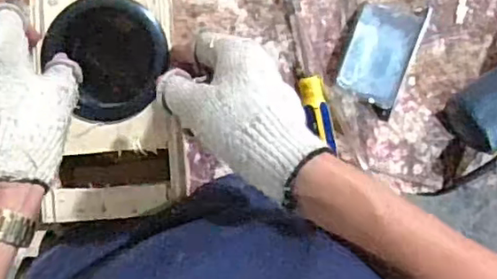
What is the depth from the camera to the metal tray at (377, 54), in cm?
57.7
